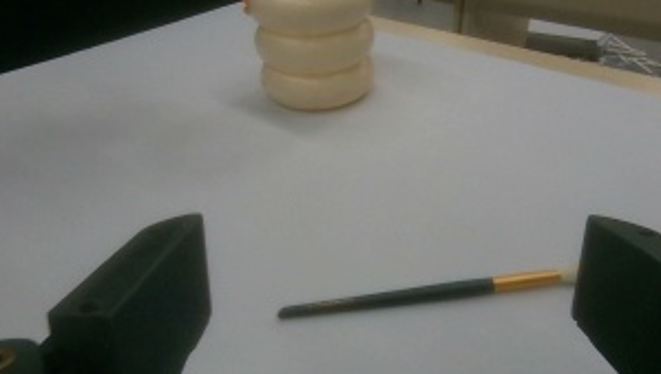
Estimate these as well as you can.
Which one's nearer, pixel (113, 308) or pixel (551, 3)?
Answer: Pixel (113, 308).
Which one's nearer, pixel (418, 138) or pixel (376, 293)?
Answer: Pixel (376, 293).
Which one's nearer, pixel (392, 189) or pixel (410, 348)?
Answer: Pixel (410, 348).
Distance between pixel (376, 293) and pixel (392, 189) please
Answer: 9.6 cm.
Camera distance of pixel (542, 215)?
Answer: 28.7 cm.
